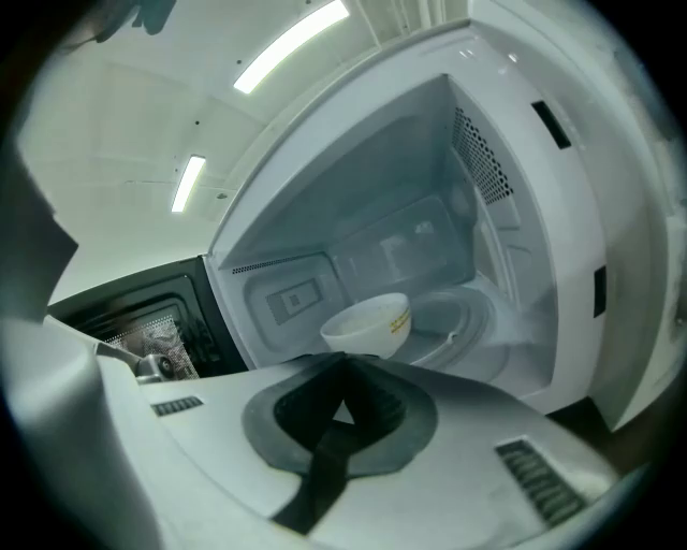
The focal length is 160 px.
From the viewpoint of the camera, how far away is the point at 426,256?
0.309 metres

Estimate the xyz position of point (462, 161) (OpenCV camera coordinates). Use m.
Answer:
(0.086, -0.083, 0.090)

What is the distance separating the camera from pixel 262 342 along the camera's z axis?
8.02 inches

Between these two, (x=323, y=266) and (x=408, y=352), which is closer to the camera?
(x=408, y=352)

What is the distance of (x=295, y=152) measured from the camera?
0.086 meters

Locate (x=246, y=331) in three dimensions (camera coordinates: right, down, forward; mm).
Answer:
(-132, 76, 190)

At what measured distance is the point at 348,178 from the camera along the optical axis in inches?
4.76

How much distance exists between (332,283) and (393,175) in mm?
289

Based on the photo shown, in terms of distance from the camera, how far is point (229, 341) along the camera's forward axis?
0.581ft

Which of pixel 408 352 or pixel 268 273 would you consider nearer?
pixel 408 352

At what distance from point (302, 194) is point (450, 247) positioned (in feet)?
0.939

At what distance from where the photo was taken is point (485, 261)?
0.130 m

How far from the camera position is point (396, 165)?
12.5cm

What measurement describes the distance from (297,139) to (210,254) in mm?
192

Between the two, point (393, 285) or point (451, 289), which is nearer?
point (451, 289)

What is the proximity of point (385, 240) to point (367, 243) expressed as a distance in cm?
4.2

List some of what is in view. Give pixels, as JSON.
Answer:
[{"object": "white bowl", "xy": [367, 321]}]

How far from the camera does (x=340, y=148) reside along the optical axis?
82mm
